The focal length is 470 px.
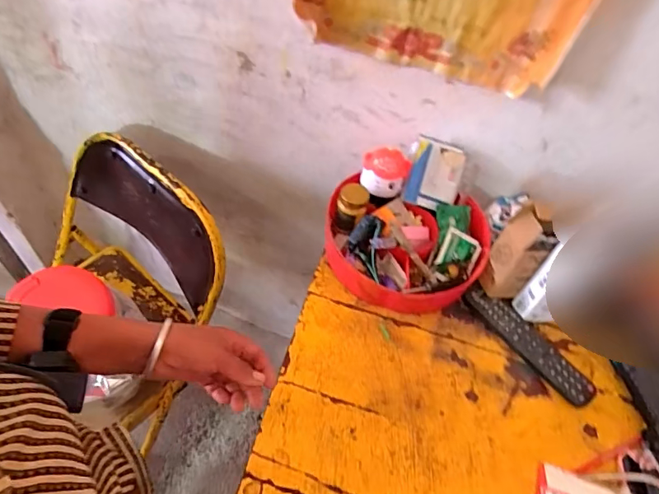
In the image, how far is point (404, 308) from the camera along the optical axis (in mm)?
661

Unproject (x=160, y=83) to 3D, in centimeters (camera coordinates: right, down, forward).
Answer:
(-30.1, -29.1, 82.2)

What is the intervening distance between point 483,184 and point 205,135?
0.518 metres

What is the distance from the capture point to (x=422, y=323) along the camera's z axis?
670mm

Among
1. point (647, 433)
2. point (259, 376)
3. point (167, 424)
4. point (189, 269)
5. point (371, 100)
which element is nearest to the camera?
point (259, 376)

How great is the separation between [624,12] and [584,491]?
54.4 cm

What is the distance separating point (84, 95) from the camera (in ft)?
2.997

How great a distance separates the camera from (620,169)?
696 millimetres

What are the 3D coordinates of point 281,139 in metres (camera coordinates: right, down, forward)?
(-0.088, -0.195, 0.850)

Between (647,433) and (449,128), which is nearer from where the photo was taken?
(647,433)

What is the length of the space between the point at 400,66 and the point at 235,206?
515 mm

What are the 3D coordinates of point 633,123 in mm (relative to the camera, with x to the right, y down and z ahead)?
(405, -166, 651)

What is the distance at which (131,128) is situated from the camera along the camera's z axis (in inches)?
37.41

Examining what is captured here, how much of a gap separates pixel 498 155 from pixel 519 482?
460 mm

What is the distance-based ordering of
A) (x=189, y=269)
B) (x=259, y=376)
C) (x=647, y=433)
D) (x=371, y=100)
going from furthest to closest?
(x=189, y=269) → (x=371, y=100) → (x=647, y=433) → (x=259, y=376)

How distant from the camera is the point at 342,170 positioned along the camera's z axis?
86.1 cm

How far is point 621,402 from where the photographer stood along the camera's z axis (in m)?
0.637

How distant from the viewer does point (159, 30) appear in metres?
0.722

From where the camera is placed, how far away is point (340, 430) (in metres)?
0.566

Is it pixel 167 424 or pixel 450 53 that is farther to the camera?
pixel 167 424

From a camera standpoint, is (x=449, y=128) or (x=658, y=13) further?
(x=449, y=128)

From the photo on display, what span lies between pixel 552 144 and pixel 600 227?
0.550 feet

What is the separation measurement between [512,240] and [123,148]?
2.192 feet
